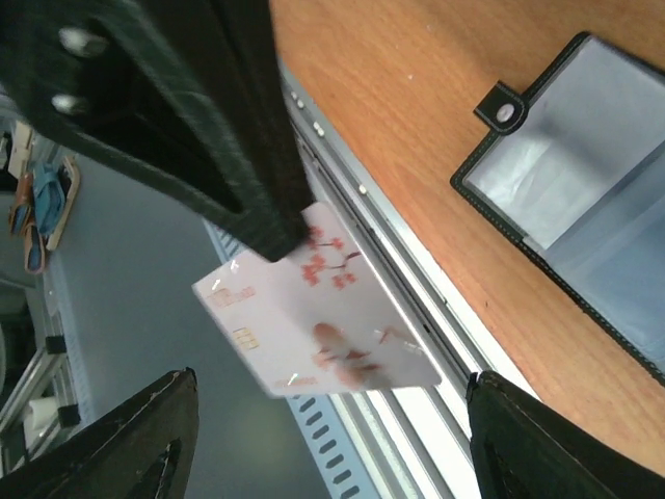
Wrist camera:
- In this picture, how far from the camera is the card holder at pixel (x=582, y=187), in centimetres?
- 20.3 centimetres
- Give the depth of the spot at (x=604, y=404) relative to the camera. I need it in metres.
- 0.197 metres
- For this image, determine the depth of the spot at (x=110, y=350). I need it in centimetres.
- 52.6 centimetres
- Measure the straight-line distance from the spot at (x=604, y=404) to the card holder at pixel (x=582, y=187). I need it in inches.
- 4.2 inches
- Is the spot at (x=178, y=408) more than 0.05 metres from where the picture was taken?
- yes
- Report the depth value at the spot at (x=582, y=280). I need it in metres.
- 0.199 metres
